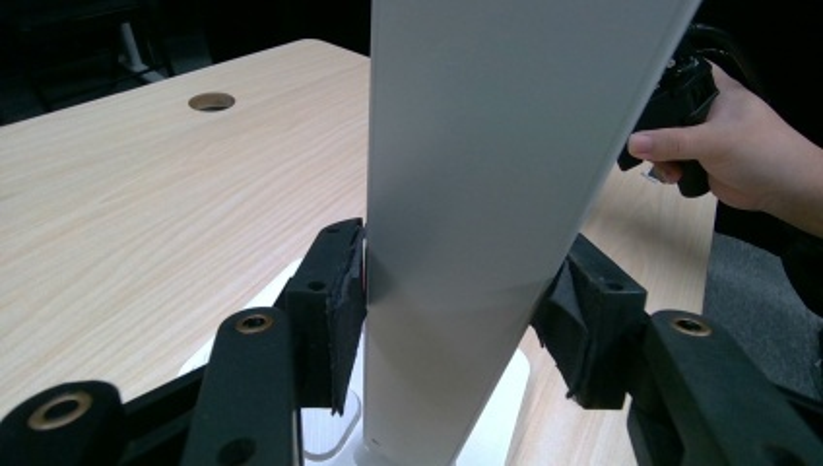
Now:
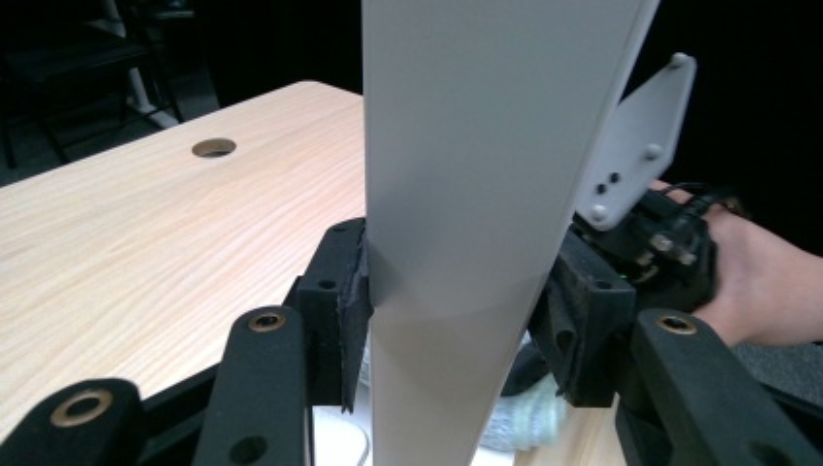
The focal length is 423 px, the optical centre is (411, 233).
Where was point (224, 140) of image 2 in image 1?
[222, 95]
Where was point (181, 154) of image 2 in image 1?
[177, 106]
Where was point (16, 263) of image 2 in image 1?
[0, 209]
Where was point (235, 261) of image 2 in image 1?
[235, 216]
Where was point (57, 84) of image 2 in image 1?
[43, 35]
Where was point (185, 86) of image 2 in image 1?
[179, 46]
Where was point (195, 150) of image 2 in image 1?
[191, 103]
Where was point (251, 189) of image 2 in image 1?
[251, 145]
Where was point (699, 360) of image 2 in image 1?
on the gripper
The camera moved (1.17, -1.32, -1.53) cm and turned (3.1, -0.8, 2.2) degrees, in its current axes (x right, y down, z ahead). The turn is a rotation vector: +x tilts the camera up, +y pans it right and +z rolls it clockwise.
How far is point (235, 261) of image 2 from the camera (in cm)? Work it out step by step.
Match in image 1: (235, 216)
Lens distortion: small
Without the rotation = (235, 216) rotated by (-3.1, 0.8, -2.2) degrees = (242, 246)
Disparity in y = 246 - 261 = -15 px
Pixels from centre = 246 - 233 = 13 px
Depth = (focal length * move down - pixels from centre * move ahead) / disparity = (423 * (-1.32) - 13 * (-1.53)) / (-15) = (-558.36 - (-19.89)) / (-15) = -538.47 / (-15) = 35.9 cm
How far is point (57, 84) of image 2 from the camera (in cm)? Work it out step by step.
Match in image 1: (43, 35)
Lens distortion: small
Without the rotation = (43, 35) rotated by (-3.1, 0.8, -2.2) degrees = (55, 78)
Disparity in y = 78 - 84 = -6 px, too small to triangulate
Depth ≈ 119.0 cm
